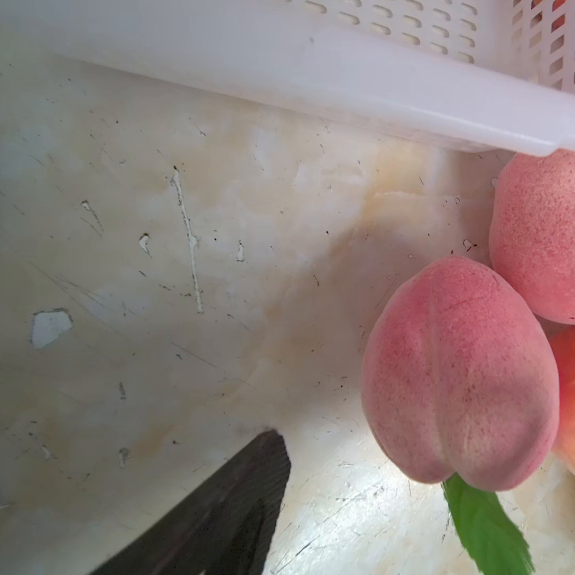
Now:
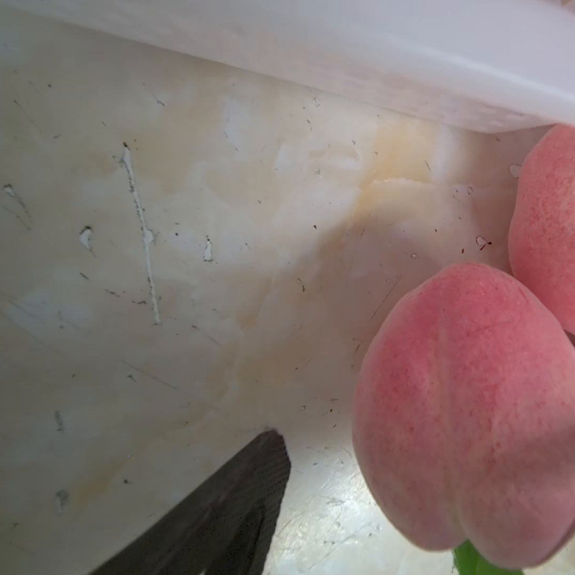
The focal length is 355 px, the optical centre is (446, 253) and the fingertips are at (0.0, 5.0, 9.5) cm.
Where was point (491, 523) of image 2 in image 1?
[470, 449]
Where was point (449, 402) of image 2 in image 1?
[437, 359]
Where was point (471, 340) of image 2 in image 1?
[453, 311]
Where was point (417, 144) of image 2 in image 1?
[411, 162]
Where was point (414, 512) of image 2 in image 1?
[410, 447]
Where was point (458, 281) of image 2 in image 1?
[443, 269]
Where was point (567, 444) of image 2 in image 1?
[526, 388]
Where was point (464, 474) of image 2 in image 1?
[448, 412]
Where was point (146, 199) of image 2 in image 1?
[191, 211]
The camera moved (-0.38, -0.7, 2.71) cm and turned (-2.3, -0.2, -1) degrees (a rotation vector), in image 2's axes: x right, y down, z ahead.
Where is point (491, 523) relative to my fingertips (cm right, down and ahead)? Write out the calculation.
In image 1: (470, 449)
Lens distortion: small
Without the rotation = (470, 449) rotated by (2.3, 0.2, 1) degrees = (467, 431)
Shift in y = 431 - 523 = -92 px
Pixels from centre = 431 - 253 = 178 px
Depth = (focal length * move down - pixels from centre * move ahead) / shift = (355 * (-0.7) - 178 * 2.71) / (-92) = (-248.5 - 482.38) / (-92) = -730.88 / (-92) = 7.9 cm
Right of the camera: about 1.0 cm
Down from the camera: about 5.7 cm
From the fingertips = (right, down, depth) - fingertips = (1.0, 5.7, 7.9) - (0.0, 5.0, 9.5) = (1.0, 0.7, -1.6) cm
Between the fingers? yes
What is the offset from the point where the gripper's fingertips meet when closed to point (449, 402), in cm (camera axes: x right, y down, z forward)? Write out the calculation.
In image 1: (437, 359)
Lens distortion: small
Without the rotation = (437, 359) rotated by (2.3, 0.2, 1) degrees = (437, 343)
Shift in y = 343 - 402 = -59 px
Pixels from centre = 343 - 253 = 90 px
Depth = (focal length * move down - pixels from centre * move ahead) / shift = (355 * (-0.7) - 90 * 2.71) / (-59) = (-248.5 - 243.9) / (-59) = -492.4 / (-59) = 8.3 cm
Right of the camera: about 0.1 cm
Down from the camera: about 3.3 cm
From the fingertips = (right, down, depth) - fingertips = (0.1, 3.3, 8.3) - (0.0, 5.0, 9.5) = (0.1, -1.7, -1.2) cm
Between the fingers? no
